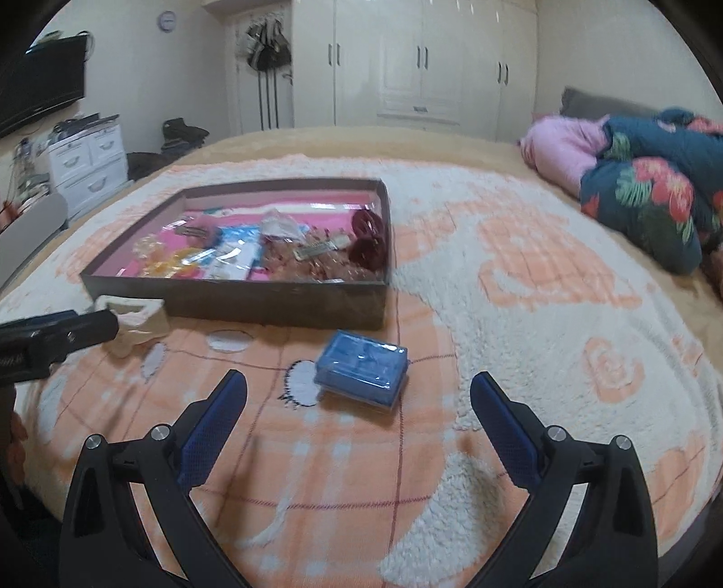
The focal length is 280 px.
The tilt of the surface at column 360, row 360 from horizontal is 3°.
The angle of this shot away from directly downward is 51°.
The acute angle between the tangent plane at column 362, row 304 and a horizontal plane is 88°.
